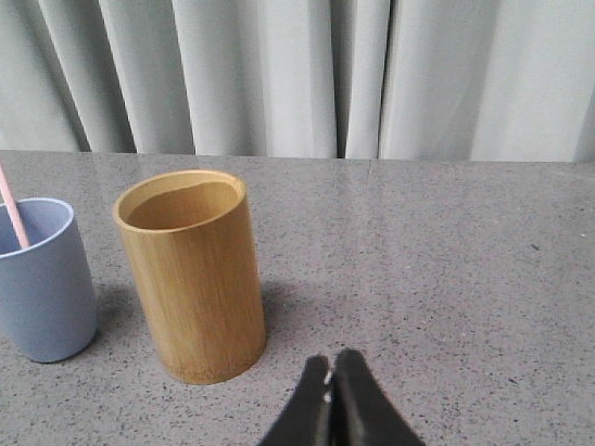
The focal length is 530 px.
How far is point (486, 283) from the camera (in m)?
0.461
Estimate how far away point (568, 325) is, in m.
0.415
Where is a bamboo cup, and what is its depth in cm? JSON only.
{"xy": [186, 297], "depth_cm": 32.9}
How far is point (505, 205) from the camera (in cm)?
57.0
